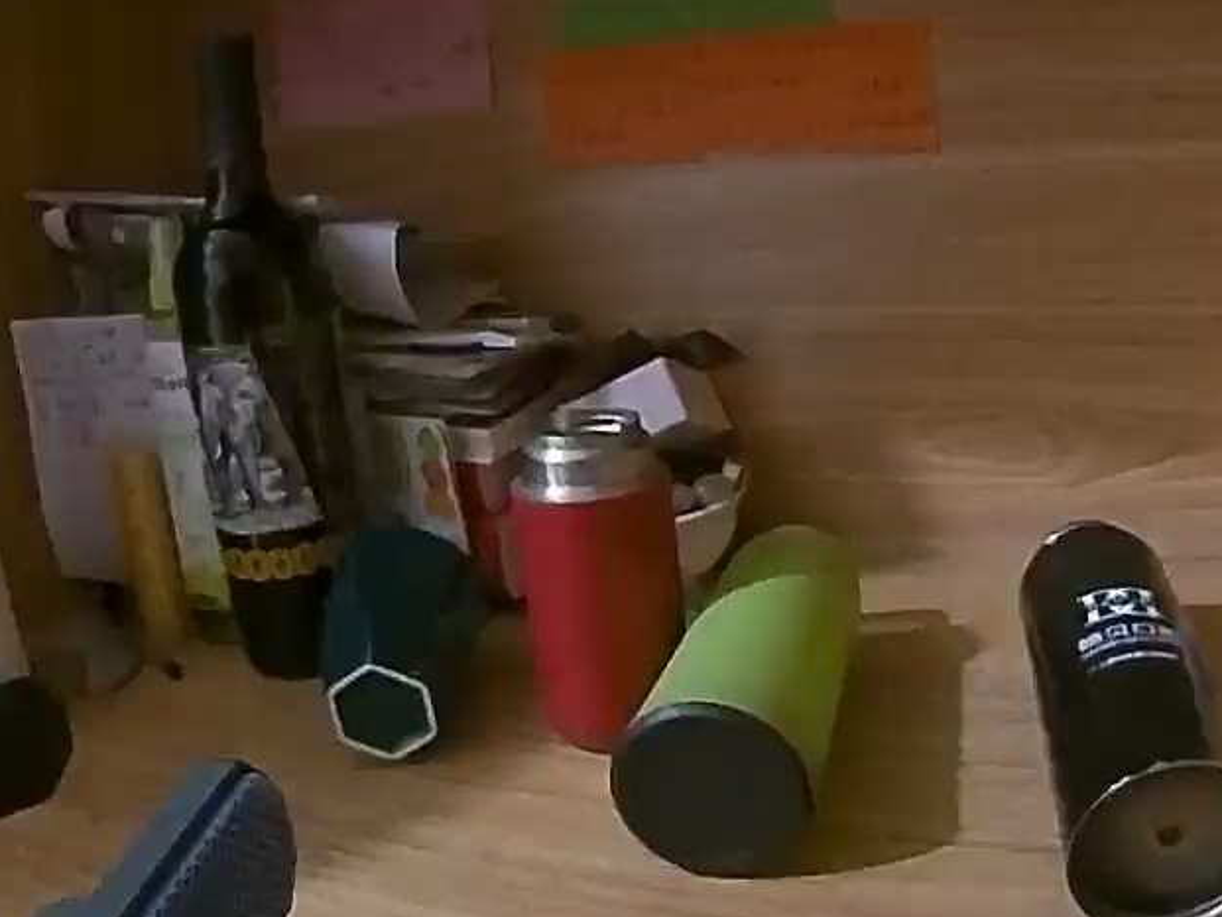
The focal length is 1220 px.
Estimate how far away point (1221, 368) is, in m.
0.57
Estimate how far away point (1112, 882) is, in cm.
33.1
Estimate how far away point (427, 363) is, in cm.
55.5
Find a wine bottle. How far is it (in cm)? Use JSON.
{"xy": [252, 298], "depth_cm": 48.7}
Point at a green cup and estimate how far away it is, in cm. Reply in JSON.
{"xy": [723, 750], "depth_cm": 36.7}
